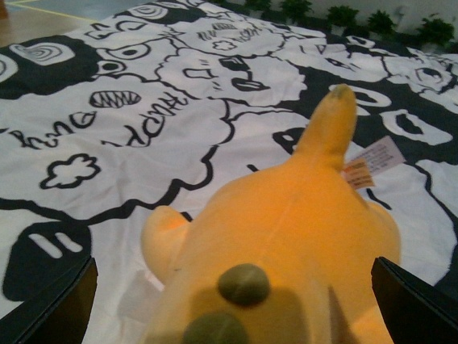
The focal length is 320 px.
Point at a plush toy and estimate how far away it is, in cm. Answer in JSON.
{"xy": [267, 304], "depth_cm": 11.6}
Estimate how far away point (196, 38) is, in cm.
83.1
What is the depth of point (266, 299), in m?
0.117
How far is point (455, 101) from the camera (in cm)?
69.1
